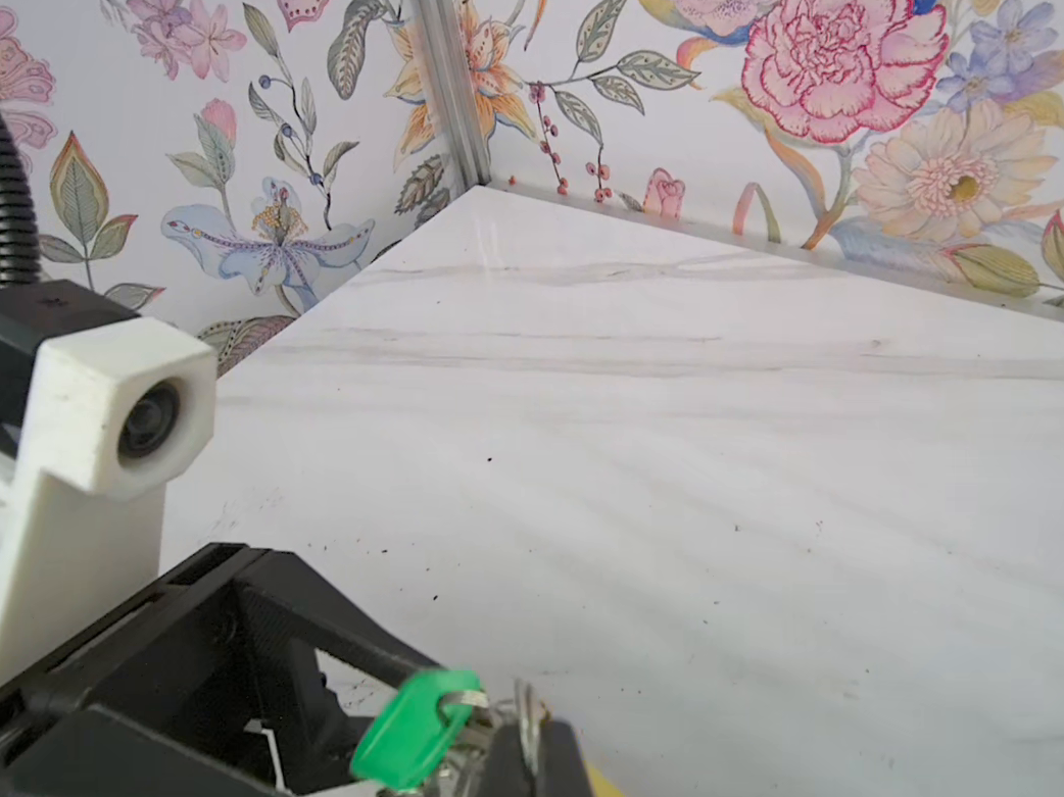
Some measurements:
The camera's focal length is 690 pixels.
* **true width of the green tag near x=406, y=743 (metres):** 0.018
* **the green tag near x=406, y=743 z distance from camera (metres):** 0.155
